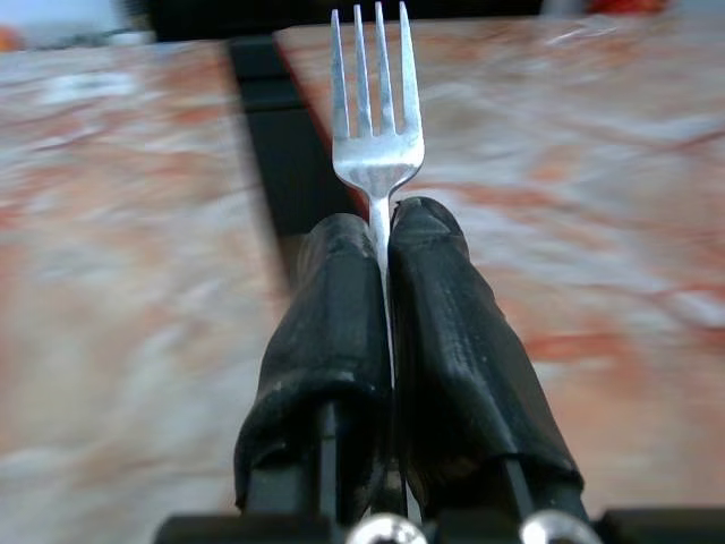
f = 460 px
Which object lies further away from the lens, point (x=476, y=111) or point (x=713, y=278)?
Point (x=476, y=111) is the more distant one.
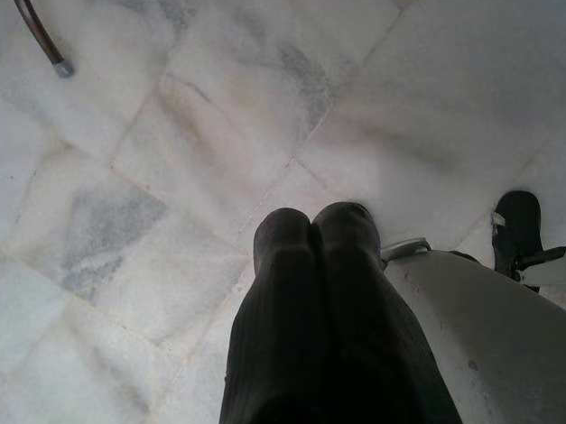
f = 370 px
Which object lies further away from the lens, point (x=301, y=257) or point (x=153, y=181)?
Point (x=153, y=181) is the more distant one.
